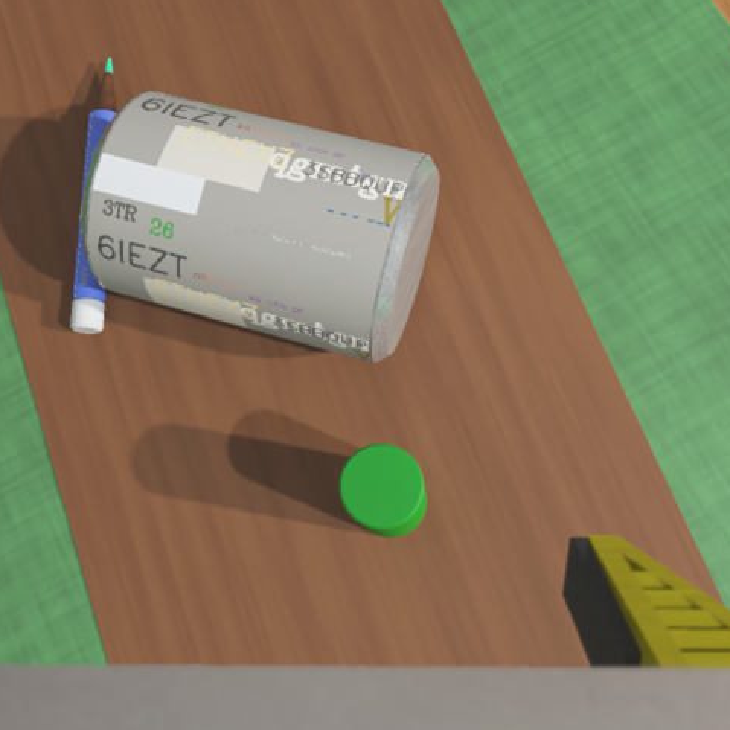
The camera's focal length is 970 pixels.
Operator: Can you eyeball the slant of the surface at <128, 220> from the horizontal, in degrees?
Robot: 32
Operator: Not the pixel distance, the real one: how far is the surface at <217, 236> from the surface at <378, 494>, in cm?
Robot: 10
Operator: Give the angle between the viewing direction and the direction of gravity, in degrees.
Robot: 14
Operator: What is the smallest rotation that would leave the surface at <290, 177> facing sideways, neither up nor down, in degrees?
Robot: 80
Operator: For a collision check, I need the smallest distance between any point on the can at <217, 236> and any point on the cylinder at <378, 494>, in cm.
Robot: 3
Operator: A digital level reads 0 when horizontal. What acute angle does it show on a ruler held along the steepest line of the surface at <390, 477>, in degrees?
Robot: 0
